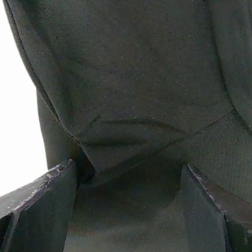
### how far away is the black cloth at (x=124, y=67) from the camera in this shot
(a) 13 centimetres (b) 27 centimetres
(a)

